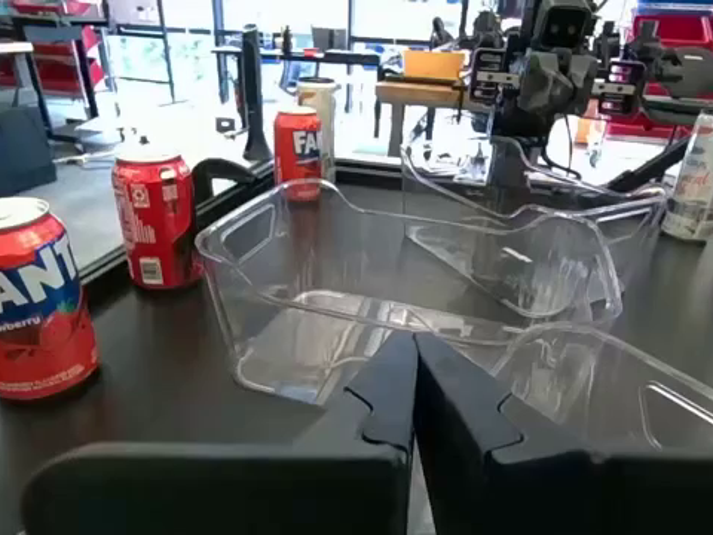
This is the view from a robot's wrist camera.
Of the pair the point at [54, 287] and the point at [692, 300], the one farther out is the point at [692, 300].
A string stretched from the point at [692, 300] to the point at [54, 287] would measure twenty inches.
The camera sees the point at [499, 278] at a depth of seventeen inches.
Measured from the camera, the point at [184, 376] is thirteen inches away.
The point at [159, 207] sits sixteen inches from the camera.
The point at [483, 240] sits seventeen inches from the camera.
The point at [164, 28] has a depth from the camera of one hundred forty-four inches.
